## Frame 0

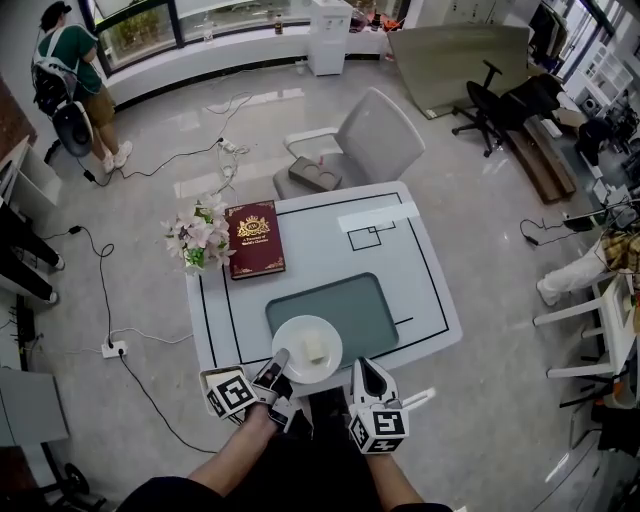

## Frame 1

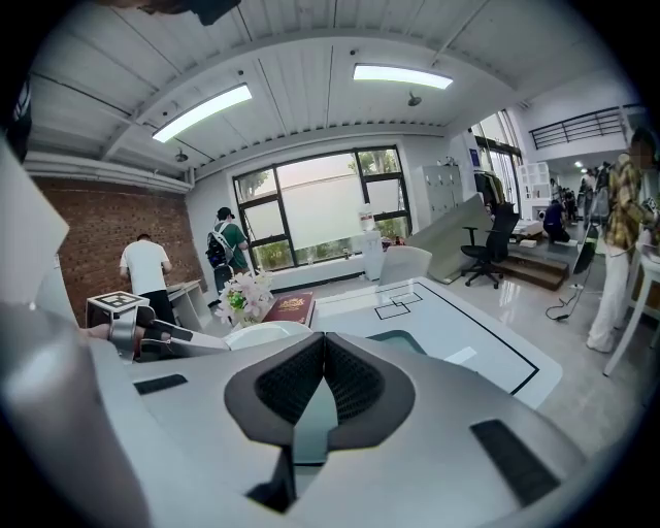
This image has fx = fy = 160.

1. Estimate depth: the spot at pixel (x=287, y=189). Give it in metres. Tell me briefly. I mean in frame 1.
2.97 meters, roughly.
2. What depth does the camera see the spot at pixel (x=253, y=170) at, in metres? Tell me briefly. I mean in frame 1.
About 2.84 meters from the camera.
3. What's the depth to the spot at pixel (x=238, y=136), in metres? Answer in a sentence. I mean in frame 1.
It's roughly 2.01 meters from the lens.
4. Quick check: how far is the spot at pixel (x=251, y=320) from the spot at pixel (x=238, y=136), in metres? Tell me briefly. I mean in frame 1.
approx 3.00 meters
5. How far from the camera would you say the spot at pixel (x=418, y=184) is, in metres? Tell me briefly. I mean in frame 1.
About 2.50 meters.
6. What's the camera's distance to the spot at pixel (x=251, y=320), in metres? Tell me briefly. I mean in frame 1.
Roughly 0.51 meters from the viewpoint.
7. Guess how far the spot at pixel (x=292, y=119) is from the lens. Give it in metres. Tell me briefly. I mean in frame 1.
About 1.96 meters.
